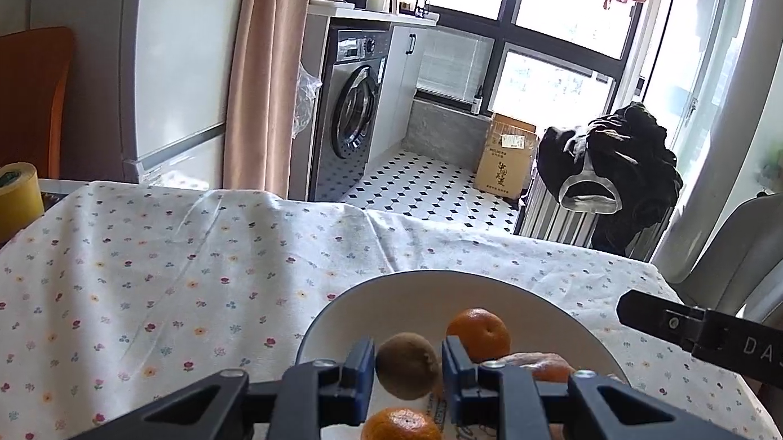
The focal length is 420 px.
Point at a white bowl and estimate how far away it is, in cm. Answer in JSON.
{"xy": [422, 301], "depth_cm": 27.8}
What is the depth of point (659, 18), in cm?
165.3
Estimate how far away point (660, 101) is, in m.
1.608
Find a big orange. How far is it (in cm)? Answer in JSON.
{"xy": [482, 332], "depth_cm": 25.2}
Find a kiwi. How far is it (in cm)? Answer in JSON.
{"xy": [407, 364], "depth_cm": 13.5}
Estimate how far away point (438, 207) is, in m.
2.168
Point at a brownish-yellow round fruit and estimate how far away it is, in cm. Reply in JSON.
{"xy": [401, 433], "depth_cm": 18.4}
